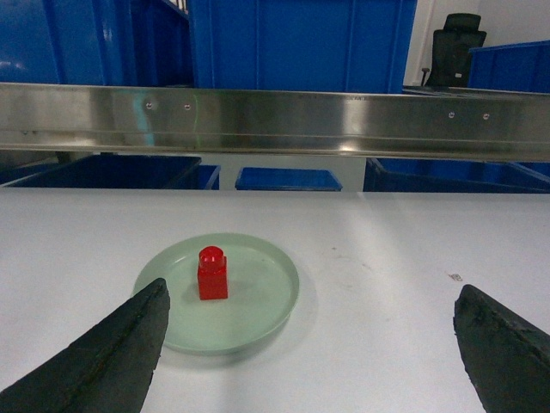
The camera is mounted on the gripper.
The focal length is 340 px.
Hey, is the pale green round plate within 14 centimetres of your fingertips right now? (Y/N)
Answer: N
Tell me how much farther the gripper must advance to line up with the red block. I need it in centimetres.
Answer: 20.8 centimetres
With respect to the gripper, is the red block located on the left or on the right?
Answer: Left
